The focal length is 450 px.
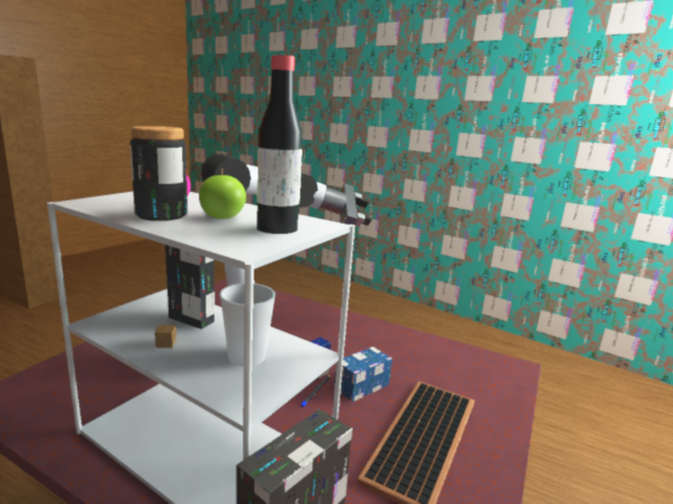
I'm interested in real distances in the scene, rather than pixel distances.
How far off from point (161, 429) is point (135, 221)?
1.505ft

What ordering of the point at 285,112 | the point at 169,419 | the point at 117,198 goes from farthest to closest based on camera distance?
the point at 169,419, the point at 117,198, the point at 285,112

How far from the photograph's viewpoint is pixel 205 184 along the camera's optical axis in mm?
651

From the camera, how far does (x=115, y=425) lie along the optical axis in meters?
0.86

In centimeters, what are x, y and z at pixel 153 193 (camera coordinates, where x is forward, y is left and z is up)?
(62.3, 26.3, 8.4)

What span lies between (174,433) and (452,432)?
0.56 m

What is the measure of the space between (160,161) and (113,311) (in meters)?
0.38

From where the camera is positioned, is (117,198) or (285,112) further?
(117,198)

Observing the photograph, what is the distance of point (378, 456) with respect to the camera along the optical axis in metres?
0.85

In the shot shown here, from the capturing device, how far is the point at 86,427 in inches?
33.19

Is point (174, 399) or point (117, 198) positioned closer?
point (117, 198)

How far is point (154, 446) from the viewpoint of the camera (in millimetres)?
816

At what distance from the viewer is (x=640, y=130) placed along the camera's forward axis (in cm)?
242.5

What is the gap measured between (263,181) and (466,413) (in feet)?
2.32

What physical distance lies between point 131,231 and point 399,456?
62.5cm

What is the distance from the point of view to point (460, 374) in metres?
1.17

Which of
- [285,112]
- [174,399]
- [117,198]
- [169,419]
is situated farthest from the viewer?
[174,399]

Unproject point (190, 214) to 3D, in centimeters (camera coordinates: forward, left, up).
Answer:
(69.2, 23.1, 5.9)

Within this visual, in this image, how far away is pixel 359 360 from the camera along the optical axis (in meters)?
1.05

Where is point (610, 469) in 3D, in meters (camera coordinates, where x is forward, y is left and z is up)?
(1.914, -1.094, -0.877)

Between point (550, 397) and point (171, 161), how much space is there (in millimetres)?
2340

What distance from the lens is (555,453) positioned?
1975 millimetres
